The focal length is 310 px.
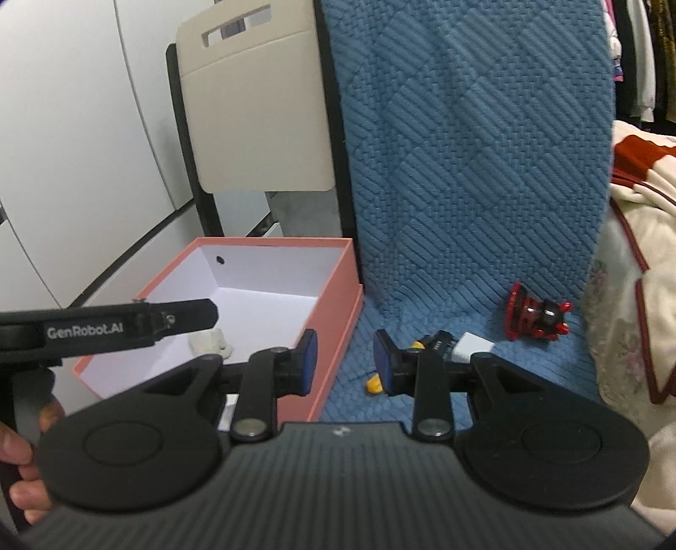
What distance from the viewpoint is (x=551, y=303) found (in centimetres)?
35.3

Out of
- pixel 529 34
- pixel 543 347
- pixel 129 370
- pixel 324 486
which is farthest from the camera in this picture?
pixel 129 370

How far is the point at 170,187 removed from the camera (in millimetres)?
656

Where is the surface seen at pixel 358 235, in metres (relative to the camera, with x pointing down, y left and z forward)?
(-0.036, -0.027, 0.459)

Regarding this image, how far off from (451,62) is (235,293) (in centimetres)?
53.0

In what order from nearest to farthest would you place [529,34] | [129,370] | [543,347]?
[529,34]
[543,347]
[129,370]

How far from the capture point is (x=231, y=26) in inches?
15.87

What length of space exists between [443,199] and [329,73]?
0.727ft

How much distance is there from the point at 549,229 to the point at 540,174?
0.08 meters

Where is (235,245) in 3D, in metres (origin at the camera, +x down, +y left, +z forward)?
(-0.025, 0.185, 0.533)

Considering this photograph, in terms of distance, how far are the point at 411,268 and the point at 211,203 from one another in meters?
0.42

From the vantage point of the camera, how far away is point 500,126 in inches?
12.39

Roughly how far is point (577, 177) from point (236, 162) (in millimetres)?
522

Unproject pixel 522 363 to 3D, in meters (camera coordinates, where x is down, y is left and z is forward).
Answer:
(0.138, -0.243, 0.351)

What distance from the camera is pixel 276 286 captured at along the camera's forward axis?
55.4cm

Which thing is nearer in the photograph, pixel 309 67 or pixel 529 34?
pixel 529 34

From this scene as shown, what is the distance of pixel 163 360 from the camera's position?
461 mm

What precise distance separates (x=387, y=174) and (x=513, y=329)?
0.27 m

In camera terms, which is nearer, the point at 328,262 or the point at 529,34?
the point at 529,34

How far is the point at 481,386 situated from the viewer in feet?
0.24

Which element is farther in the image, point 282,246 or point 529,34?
point 282,246

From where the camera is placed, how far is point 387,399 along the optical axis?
35.3cm

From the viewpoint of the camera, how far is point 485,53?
27.6 centimetres
